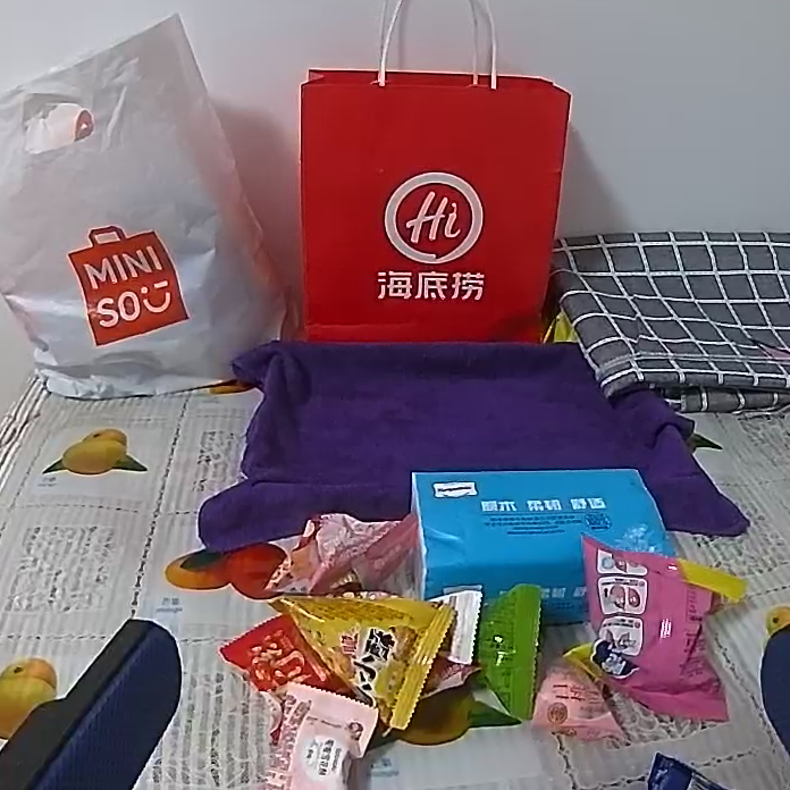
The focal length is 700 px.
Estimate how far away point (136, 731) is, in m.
0.09
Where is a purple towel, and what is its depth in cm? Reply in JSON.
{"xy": [349, 420], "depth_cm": 59.0}
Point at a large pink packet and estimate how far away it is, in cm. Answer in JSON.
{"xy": [645, 614], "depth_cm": 35.9}
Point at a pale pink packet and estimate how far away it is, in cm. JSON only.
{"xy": [304, 789], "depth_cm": 30.1}
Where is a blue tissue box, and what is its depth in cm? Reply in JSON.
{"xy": [494, 528], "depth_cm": 41.1}
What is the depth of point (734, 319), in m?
0.71
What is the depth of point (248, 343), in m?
0.61
